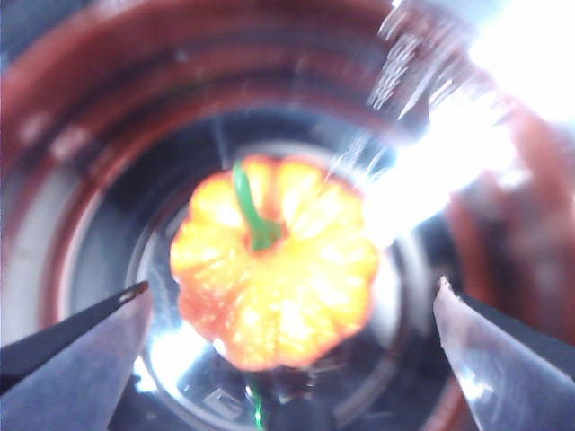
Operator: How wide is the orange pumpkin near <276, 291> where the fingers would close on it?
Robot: 71 mm
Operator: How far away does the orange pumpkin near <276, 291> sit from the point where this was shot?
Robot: 136 mm
